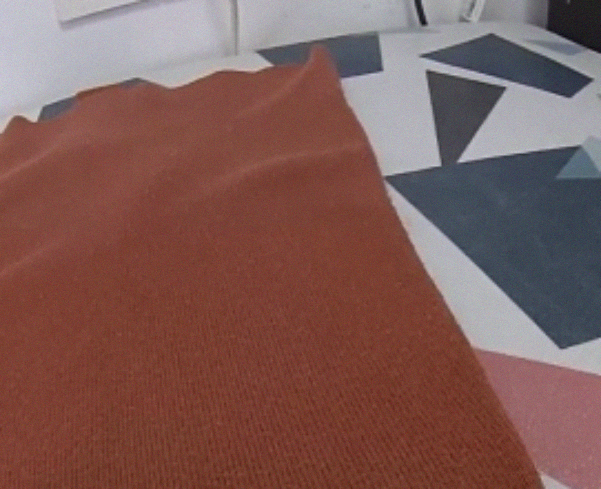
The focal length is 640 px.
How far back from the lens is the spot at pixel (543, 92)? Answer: Approx. 0.418 m
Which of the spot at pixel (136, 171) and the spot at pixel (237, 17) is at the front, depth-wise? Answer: The spot at pixel (136, 171)
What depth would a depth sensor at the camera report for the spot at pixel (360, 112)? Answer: Approx. 0.400 m
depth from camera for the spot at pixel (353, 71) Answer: Approx. 0.469 m
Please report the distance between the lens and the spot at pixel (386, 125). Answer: Approx. 0.379 m
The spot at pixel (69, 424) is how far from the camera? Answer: Approx. 0.187 m
